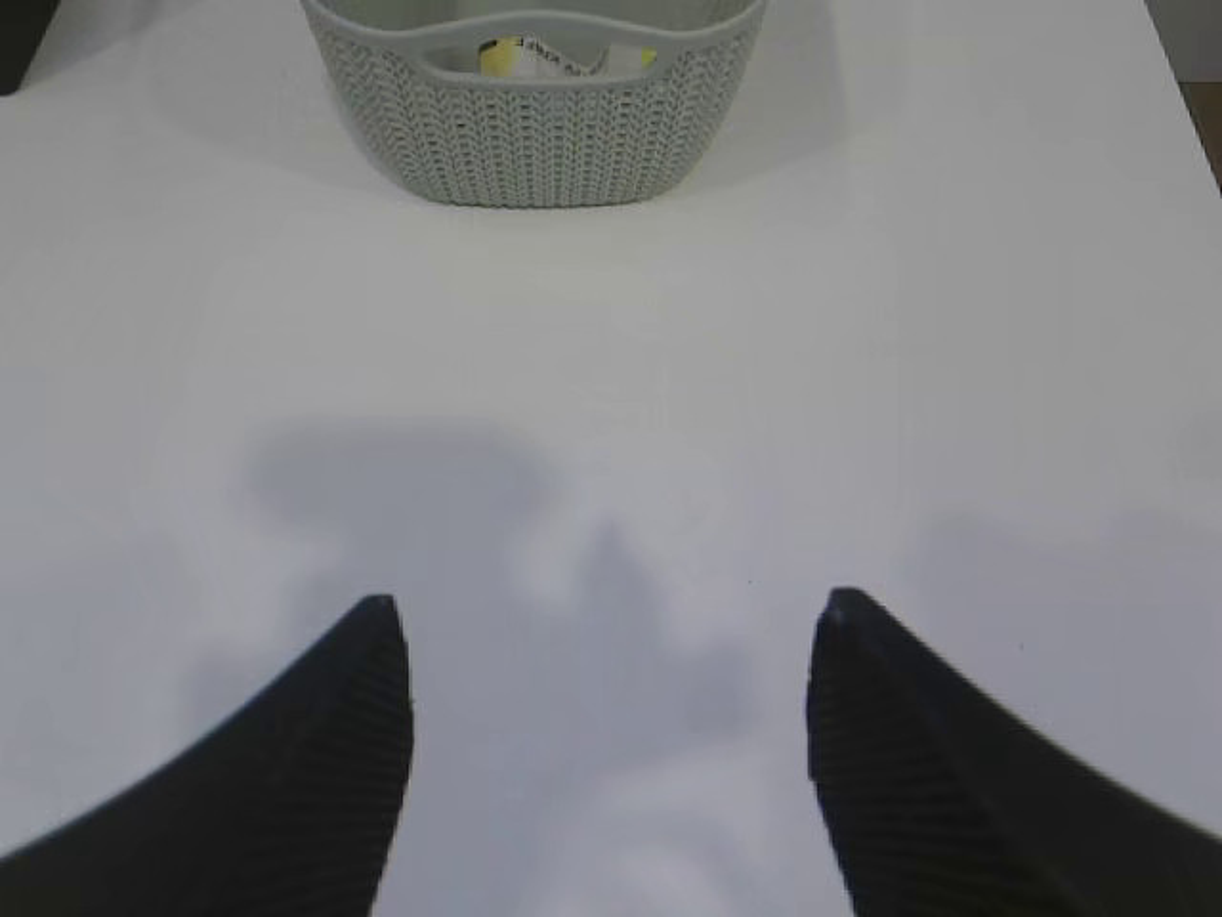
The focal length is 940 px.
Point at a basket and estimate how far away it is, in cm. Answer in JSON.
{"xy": [464, 138], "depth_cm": 31.2}
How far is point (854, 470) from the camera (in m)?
0.317
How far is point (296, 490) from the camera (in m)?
0.304
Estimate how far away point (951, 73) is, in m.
0.402
